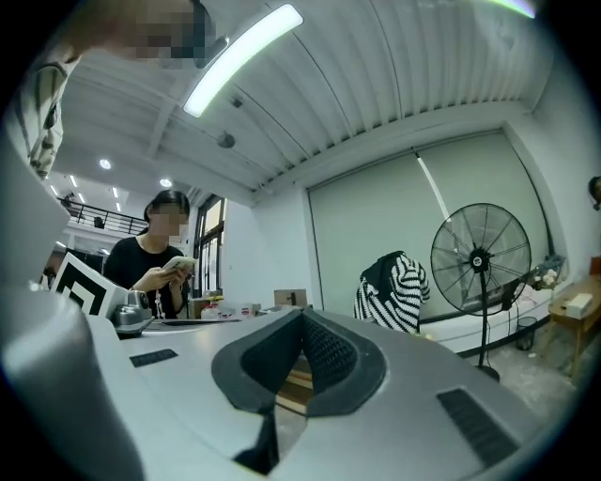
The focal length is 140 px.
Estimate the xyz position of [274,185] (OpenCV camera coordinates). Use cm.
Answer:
(-45.9, -92.6, 231.4)

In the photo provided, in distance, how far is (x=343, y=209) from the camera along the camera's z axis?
1887 millimetres

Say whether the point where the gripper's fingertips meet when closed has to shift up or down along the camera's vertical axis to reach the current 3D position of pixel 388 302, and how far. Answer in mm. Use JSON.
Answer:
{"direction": "down", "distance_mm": 423}

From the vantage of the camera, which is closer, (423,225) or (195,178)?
(423,225)

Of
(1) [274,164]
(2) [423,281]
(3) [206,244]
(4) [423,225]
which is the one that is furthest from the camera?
(3) [206,244]

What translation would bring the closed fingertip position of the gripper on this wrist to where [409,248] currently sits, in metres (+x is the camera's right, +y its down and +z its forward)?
(1.209, 0.048, 1.235)

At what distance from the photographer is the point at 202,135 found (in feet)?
4.258

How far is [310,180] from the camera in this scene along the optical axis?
6.939 ft

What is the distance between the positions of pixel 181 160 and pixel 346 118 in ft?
7.523

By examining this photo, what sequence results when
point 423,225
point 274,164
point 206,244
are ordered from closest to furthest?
1. point 423,225
2. point 274,164
3. point 206,244

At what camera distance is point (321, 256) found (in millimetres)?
1949

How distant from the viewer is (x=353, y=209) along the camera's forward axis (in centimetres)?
179.9

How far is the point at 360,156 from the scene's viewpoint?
5.480ft

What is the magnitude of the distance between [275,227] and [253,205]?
838 mm

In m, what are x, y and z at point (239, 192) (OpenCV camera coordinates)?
(-1.125, -0.866, 2.394)

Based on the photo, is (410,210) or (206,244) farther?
(206,244)

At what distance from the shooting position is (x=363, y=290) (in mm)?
1056

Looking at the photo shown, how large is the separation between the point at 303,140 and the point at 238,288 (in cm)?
277.1

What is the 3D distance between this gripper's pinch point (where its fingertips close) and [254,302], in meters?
2.479

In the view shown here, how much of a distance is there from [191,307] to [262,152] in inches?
131.66

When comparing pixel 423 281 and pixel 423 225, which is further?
pixel 423 225

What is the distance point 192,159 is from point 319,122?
183.0 cm

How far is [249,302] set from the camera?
2307mm

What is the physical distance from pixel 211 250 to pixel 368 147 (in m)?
4.697

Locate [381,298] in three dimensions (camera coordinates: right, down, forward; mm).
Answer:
(607, 446, 940)

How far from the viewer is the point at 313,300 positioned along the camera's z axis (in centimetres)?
168.7

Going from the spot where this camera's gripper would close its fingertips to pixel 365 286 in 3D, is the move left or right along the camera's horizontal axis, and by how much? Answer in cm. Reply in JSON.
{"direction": "right", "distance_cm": 52.3}
